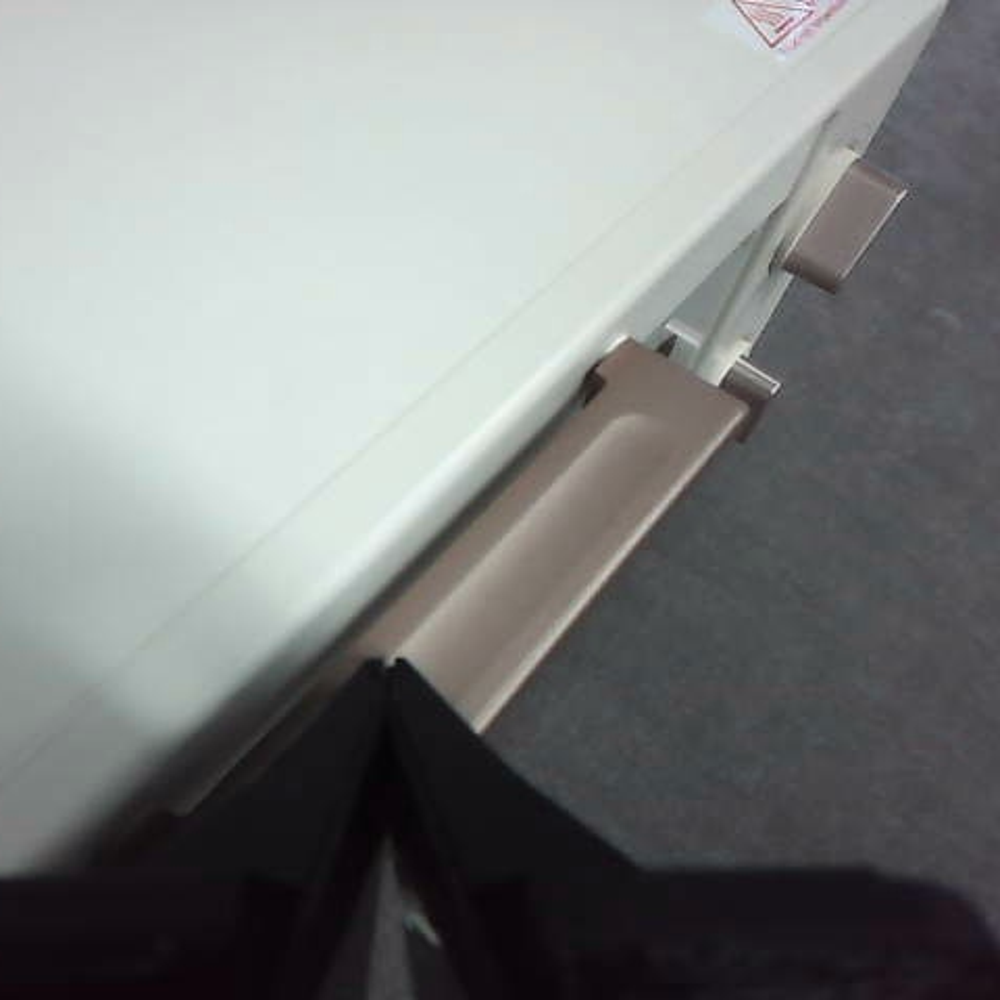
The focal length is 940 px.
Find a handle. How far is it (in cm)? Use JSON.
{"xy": [557, 542], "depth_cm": 15.5}
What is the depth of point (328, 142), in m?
0.19
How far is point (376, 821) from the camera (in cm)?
11.1
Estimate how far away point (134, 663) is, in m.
0.13
